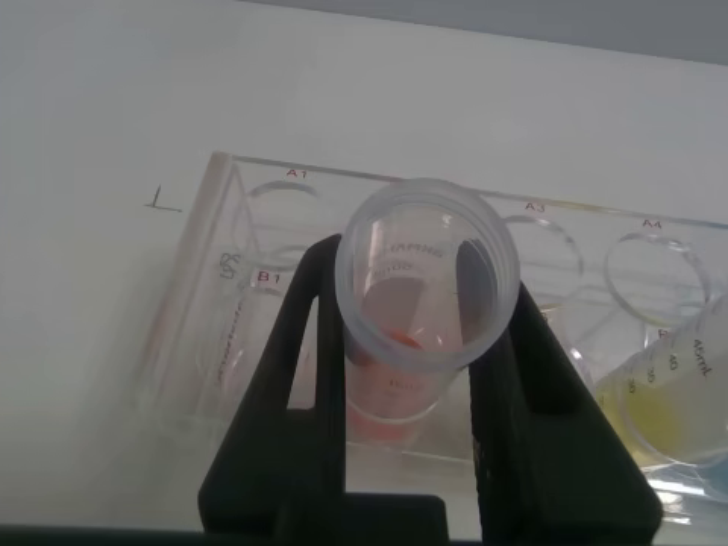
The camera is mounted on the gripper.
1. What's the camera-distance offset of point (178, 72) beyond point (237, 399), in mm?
88 millimetres
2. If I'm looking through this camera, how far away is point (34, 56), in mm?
281 millimetres
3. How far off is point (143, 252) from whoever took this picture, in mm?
222 millimetres
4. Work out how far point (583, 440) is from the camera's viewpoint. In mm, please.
74 millimetres
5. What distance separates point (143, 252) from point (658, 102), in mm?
287 millimetres
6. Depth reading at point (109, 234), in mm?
226 millimetres
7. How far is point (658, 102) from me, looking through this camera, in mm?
279 millimetres
